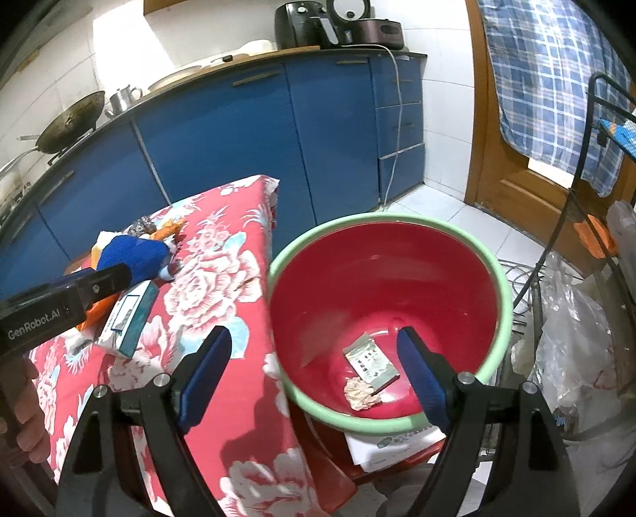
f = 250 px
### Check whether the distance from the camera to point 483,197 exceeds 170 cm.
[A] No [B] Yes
[A]

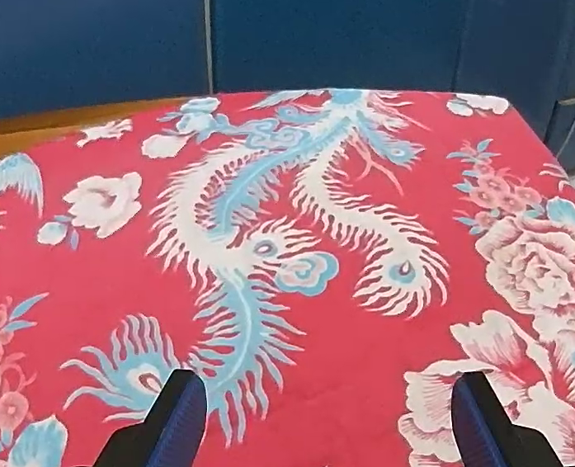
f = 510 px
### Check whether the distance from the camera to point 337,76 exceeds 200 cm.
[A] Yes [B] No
[B]

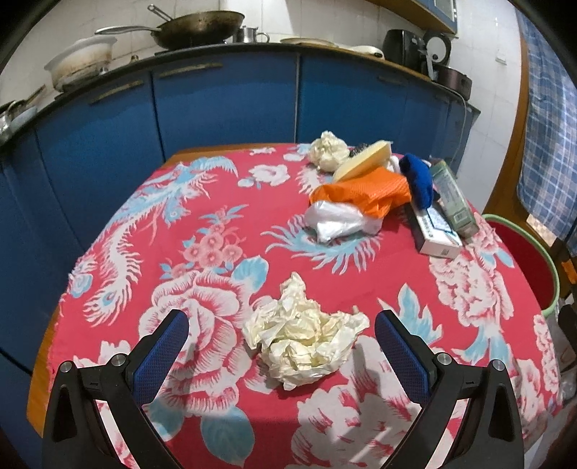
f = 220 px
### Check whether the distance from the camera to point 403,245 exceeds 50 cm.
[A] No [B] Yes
[A]

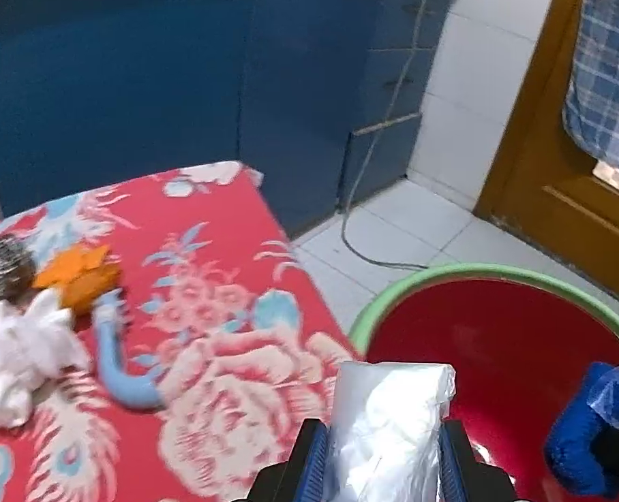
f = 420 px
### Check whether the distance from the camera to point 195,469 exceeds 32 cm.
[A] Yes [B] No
[B]

